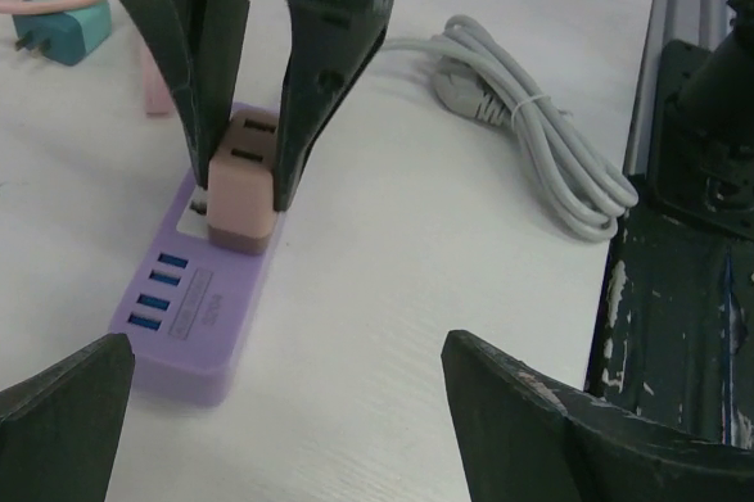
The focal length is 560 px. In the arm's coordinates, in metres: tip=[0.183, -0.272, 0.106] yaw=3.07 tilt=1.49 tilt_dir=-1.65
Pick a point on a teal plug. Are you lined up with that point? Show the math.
Teal plug: pixel (64, 35)
Where the gripper would land, going straight down: (269, 454)
Error right in the image: about -0.129 m
Error up in the image: about 0.235 m
Image right, in the arm's axes = (cos(yaw), sin(yaw)) = (cos(3.07), sin(3.07)) = (-0.997, 0.072)
Image up, in the arm's axes = (-sin(yaw), cos(yaw)) = (-0.072, -0.997)
Move = error right * image right + error up * image up = -0.129 * (-0.997, 0.072) + 0.235 * (-0.072, -0.997) = (0.112, -0.244) m
New position = tip + move = (0.183, -0.272) + (0.112, -0.244) = (0.295, -0.516) m
Length of the move = sqrt(0.112^2 + (-0.244)^2) = 0.268 m
Lined up (within 0.02 m)? 0.268 >= 0.02, so no
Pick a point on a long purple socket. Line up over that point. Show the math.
Long purple socket: pixel (185, 310)
Where the gripper would land, going straight down: (269, 454)
Error right in the image: about -0.036 m
Error up in the image: about 0.045 m
Image right, in the arm's axes = (cos(yaw), sin(yaw)) = (cos(3.07), sin(3.07)) = (-0.997, 0.072)
Image up, in the arm's axes = (-sin(yaw), cos(yaw)) = (-0.072, -0.997)
Move = error right * image right + error up * image up = -0.036 * (-0.997, 0.072) + 0.045 * (-0.072, -0.997) = (0.033, -0.047) m
New position = tip + move = (0.183, -0.272) + (0.033, -0.047) = (0.216, -0.319) m
Length of the move = sqrt(0.033^2 + (-0.047)^2) = 0.057 m
Lined up already (within 0.02 m)? 0.057 >= 0.02, so no
